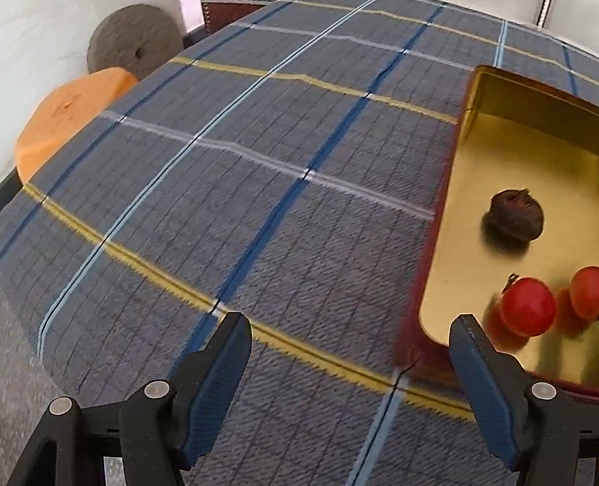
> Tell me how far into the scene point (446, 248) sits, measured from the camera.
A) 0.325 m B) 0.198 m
B
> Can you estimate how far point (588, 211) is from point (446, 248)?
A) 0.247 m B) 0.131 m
B
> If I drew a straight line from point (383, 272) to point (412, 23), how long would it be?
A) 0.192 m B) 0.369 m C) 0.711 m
B
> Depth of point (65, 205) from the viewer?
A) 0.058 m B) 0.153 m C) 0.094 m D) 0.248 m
D
